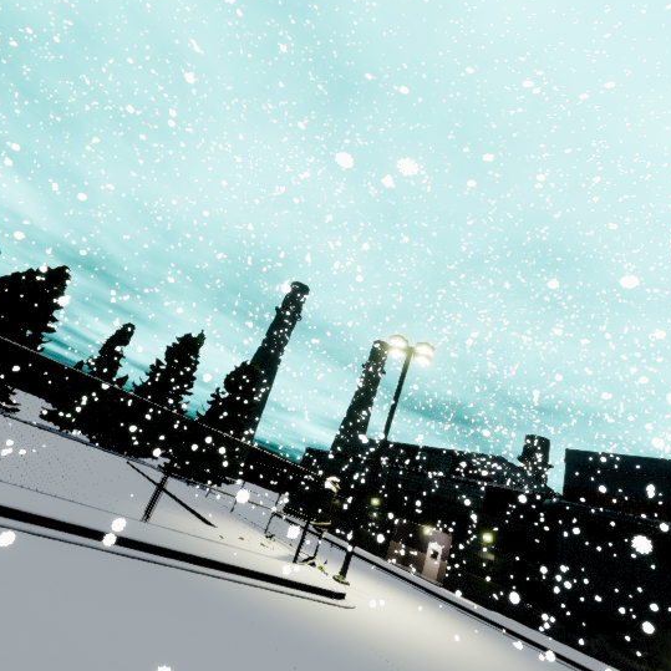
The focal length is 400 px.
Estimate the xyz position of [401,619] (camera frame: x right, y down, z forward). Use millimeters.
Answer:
(2198, 9302, 13336)

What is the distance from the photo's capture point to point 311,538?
2982cm

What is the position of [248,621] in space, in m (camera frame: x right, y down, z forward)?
(-1.62, 5.37, 7.73)

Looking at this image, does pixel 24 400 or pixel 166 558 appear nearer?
pixel 166 558

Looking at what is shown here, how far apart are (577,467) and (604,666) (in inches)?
418

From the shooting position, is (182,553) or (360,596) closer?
(182,553)

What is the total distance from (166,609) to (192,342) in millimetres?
37513

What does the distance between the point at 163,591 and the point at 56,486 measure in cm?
648

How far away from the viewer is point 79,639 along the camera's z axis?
4.97 m

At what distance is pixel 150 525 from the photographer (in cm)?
1135

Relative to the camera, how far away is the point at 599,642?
2147 centimetres

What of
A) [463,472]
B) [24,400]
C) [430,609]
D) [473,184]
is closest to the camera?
[473,184]

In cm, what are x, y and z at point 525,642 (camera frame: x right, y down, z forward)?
(866, 1390, 1824)

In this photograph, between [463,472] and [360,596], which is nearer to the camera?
[360,596]

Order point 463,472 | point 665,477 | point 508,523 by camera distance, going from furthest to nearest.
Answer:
point 463,472
point 508,523
point 665,477

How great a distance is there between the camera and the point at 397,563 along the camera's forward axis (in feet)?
114

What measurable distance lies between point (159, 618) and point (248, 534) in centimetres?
1132

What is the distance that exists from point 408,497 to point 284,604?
27679mm

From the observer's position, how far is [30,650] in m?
4.41

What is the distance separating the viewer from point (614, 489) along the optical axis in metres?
24.2

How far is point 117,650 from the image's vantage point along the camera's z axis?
505 centimetres

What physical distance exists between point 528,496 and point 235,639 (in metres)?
26.4

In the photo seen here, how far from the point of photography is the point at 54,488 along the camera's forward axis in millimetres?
11417
